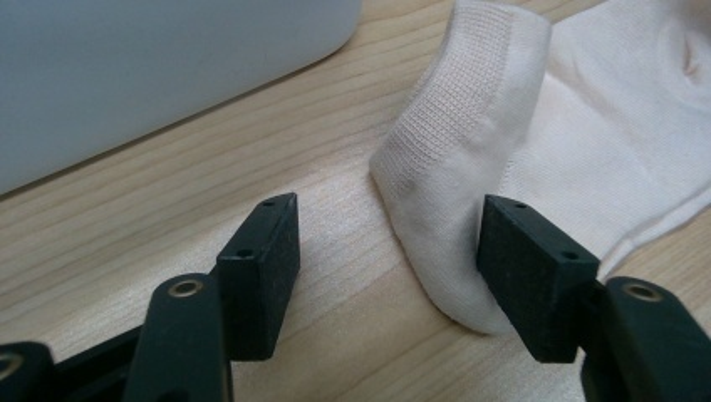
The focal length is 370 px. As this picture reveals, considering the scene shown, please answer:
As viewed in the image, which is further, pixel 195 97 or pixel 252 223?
pixel 195 97

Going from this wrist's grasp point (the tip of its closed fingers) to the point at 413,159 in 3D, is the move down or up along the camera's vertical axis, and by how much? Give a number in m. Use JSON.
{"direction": "up", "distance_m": 0.019}

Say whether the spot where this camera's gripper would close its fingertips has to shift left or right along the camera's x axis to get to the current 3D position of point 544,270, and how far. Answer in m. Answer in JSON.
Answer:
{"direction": "right", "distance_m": 0.026}

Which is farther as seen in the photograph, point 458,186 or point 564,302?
point 458,186

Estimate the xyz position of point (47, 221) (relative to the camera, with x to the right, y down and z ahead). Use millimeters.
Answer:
(-91, 6, 107)

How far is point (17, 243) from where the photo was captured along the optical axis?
103 mm

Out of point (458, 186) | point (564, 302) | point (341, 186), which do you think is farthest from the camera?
point (341, 186)

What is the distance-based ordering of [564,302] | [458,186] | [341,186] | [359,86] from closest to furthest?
[564,302] < [458,186] < [341,186] < [359,86]

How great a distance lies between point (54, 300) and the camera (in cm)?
9.7

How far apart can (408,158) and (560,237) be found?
46 mm

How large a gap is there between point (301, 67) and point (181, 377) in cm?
12.1

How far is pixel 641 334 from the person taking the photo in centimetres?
5.3

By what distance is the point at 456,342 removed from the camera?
100 millimetres

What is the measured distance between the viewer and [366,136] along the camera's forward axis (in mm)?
133

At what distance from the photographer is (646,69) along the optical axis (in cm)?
16.1

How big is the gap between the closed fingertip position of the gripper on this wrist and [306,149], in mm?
40

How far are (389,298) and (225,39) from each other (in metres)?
0.093

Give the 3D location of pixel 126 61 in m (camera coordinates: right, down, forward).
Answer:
(-0.063, -0.039, 0.099)

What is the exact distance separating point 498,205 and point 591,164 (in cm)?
7.5

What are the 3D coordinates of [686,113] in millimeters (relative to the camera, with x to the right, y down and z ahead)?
(140, -37, 153)

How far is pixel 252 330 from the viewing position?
0.224 feet

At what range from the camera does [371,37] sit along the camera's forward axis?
0.530ft

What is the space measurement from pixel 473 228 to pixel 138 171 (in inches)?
4.15

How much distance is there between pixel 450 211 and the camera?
0.093 meters

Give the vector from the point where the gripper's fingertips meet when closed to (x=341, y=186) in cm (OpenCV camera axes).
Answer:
(-1.4, -1.2, 0.8)

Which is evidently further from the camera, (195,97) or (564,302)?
(195,97)

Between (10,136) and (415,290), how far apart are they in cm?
11.9
